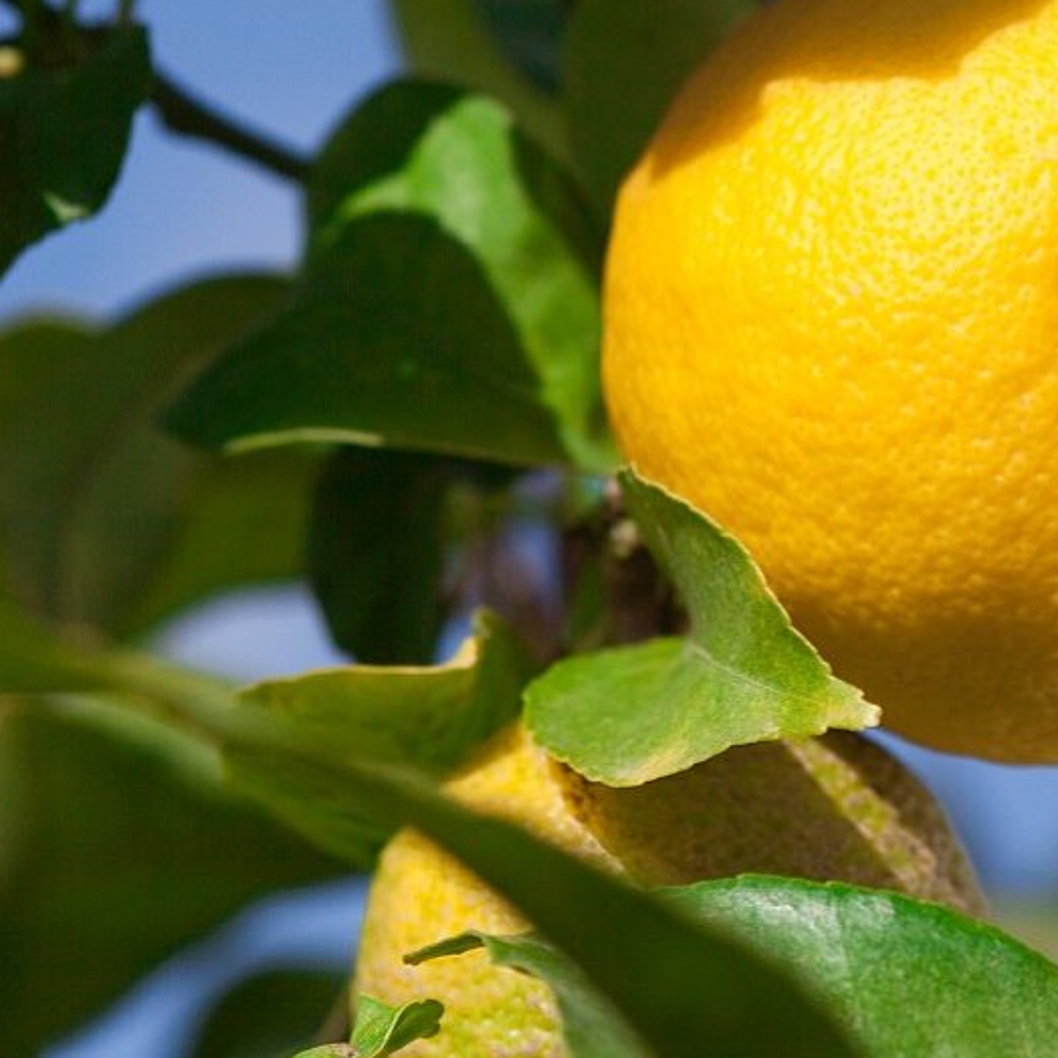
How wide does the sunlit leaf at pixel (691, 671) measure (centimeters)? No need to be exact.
2
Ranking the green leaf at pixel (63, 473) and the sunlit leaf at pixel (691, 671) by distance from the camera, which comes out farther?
green leaf
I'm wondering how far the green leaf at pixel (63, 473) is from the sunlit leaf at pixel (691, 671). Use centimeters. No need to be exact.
11
